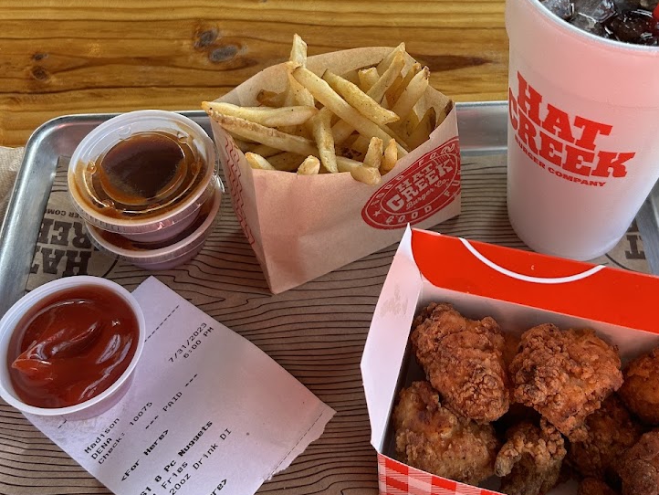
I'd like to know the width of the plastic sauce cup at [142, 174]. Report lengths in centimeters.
6.4

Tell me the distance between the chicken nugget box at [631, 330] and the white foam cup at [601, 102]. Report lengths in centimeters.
8.8

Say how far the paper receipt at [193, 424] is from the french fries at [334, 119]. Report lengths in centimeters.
13.7

